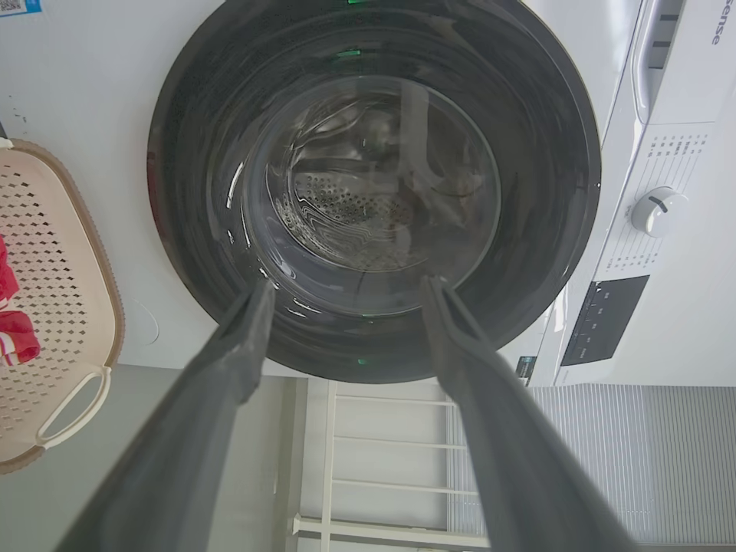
Query: 80 centimetres — is the point at x=184, y=87 closer than that to the camera?
(1) Yes (2) No
Result: 1
Query: I want to know how far the point at x=636, y=33 is from the camera.
(1) 59.8 centimetres (2) 34.9 centimetres
Result: 2
Query: What's the range from the camera to the point at x=376, y=217?
(1) 50.8 centimetres (2) 16.1 centimetres (3) 34.6 centimetres (4) 23.6 centimetres
Result: 1
Query: Looking at this photo, what's the depth of the point at x=514, y=143?
(1) 39.1 centimetres (2) 79.7 centimetres (3) 331.8 centimetres (4) 162.7 centimetres
Result: 1
Query: Nearer to camera: the point at x=422, y=57, or the point at x=365, y=93?
(1) the point at x=422, y=57 (2) the point at x=365, y=93
Result: 1
Query: From this vantage point, how far off is the point at x=562, y=133?
(1) 55.2 centimetres (2) 37.0 centimetres (3) 122.8 centimetres (4) 82.3 centimetres
Result: 2
Query: how far away is the point at x=184, y=87 from the point at x=365, y=93
(1) 41.2 centimetres (2) 18.8 centimetres
Result: 2
